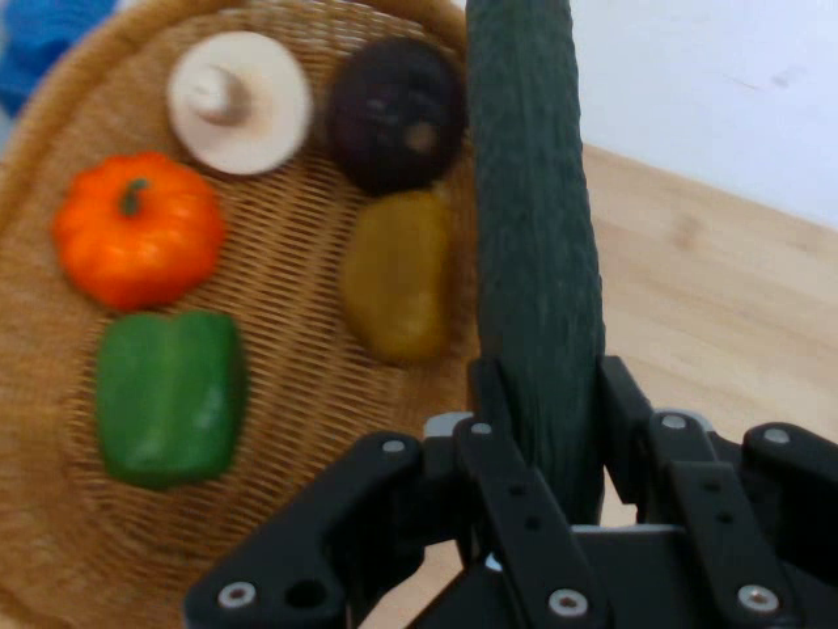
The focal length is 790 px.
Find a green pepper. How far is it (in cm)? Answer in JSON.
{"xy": [166, 395], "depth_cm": 35.3}
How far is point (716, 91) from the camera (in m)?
0.499
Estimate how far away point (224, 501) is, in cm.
40.0
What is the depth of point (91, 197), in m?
0.407
